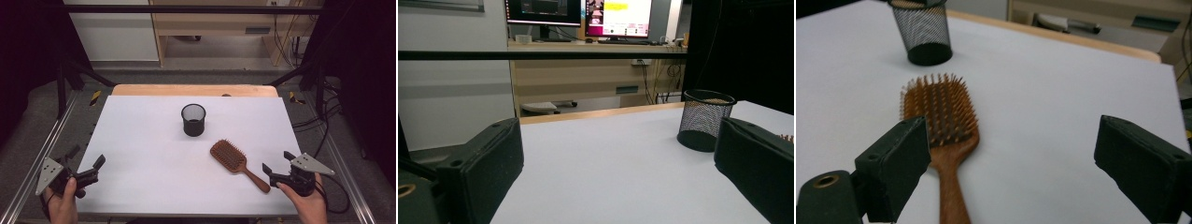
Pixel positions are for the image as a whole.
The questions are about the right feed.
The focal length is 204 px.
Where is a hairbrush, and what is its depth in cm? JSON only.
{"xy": [940, 121], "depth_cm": 22.4}
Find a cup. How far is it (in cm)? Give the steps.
Position in the image: (924, 32)
Edge pixels: (901, 34), (947, 28)
Size in pixels = √((947 - 901)² + (34 - 28)²) = 46 px
Real size ≈ 7.4 cm
Depth = focal length × real size / size in pixels = 204 × 7.4 / 46 = 32.8 cm
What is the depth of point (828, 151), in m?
0.223
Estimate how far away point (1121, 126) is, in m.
0.083
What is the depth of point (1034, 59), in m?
0.374
